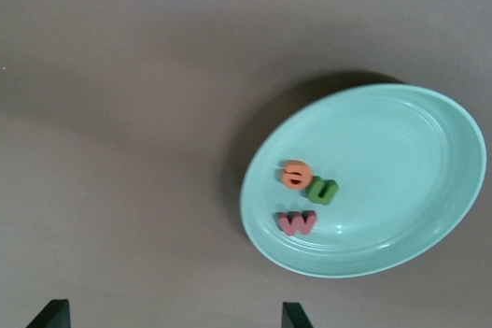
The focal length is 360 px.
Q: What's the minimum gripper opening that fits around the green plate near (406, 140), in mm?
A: I'd put it at 197 mm.
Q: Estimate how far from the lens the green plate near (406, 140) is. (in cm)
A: Looks like 29.7 cm.
